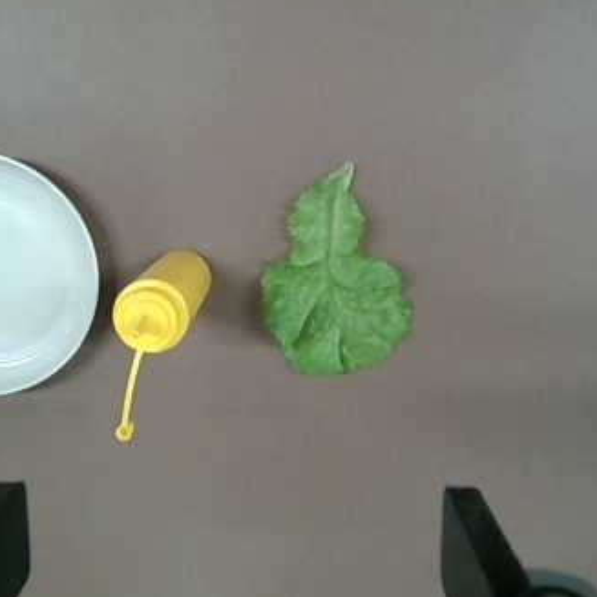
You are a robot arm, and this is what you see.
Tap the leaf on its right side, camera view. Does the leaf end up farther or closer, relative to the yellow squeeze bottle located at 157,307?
closer

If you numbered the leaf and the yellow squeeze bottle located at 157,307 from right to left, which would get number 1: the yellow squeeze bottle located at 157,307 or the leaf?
the leaf

